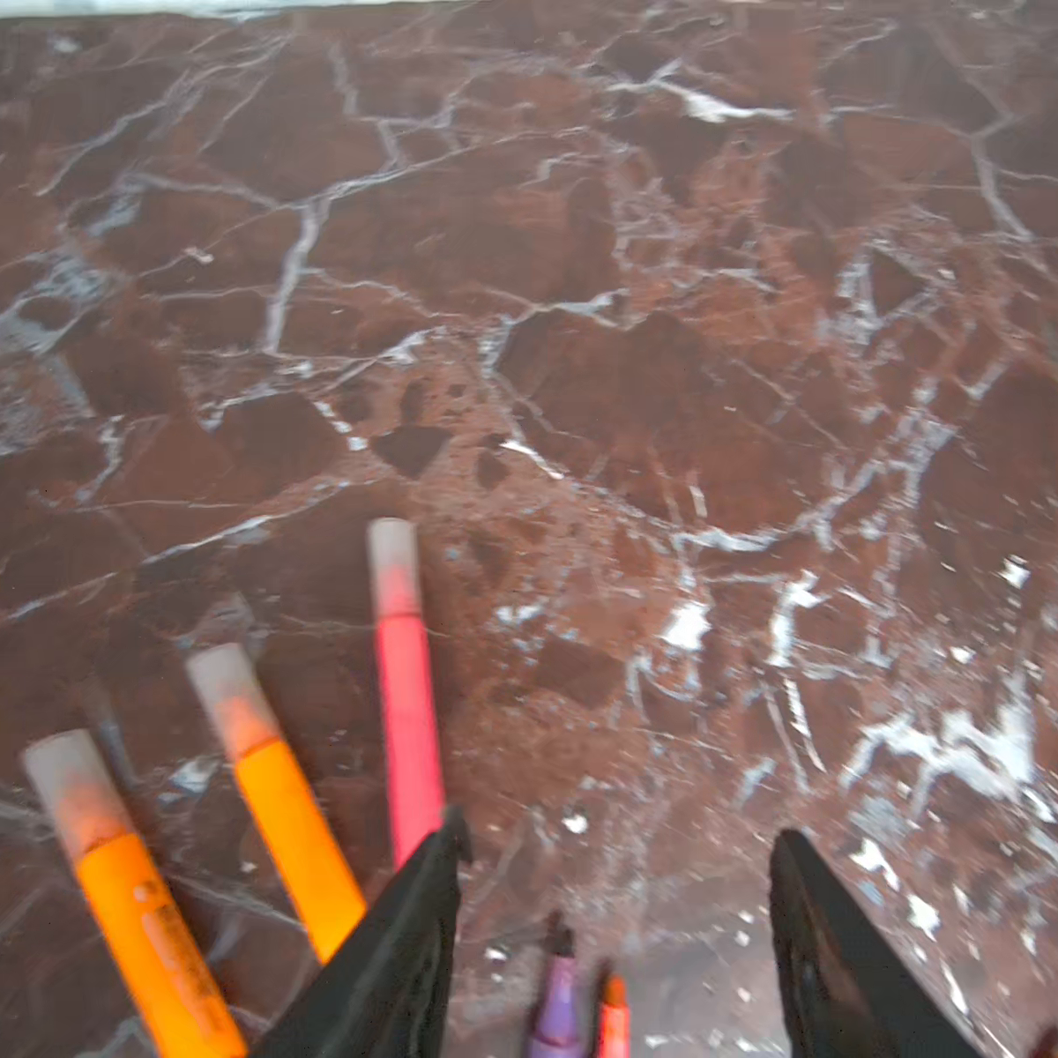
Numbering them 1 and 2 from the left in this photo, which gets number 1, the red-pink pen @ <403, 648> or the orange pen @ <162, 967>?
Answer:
the orange pen
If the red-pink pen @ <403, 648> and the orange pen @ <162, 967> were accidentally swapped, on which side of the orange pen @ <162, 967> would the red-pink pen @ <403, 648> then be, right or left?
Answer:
left
